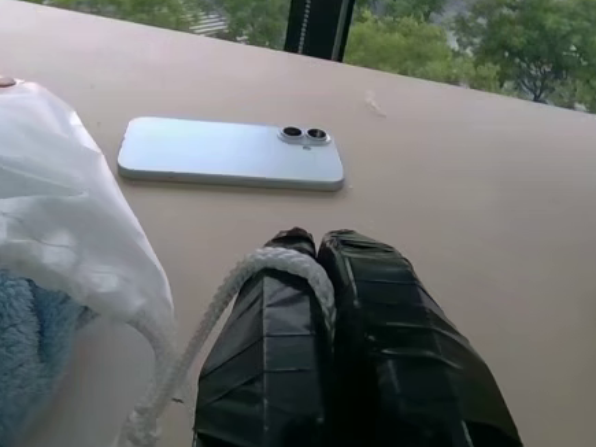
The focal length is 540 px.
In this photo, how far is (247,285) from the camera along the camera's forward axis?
7.6 cm

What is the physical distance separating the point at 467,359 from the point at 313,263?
0.92 inches

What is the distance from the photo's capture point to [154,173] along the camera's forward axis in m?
0.30

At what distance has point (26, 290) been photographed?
154 millimetres

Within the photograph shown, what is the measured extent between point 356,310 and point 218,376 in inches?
0.74

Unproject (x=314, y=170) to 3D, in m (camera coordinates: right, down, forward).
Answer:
(0.009, -0.031, 0.324)

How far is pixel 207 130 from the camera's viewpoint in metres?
0.34

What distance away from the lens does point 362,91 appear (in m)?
0.44

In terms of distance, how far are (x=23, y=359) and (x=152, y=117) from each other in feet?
0.76

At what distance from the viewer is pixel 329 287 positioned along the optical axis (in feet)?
0.25

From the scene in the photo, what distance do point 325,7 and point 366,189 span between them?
0.51m

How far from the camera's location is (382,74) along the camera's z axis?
18.43 inches

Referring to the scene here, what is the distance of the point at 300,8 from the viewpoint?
76.4 cm

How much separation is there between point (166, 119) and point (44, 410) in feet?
0.70

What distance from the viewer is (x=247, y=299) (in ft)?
0.24

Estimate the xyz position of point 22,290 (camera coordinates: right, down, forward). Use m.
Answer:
(-0.080, 0.020, 0.153)

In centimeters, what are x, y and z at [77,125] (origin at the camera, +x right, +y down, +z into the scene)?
(-10.0, -4.4, 23.7)
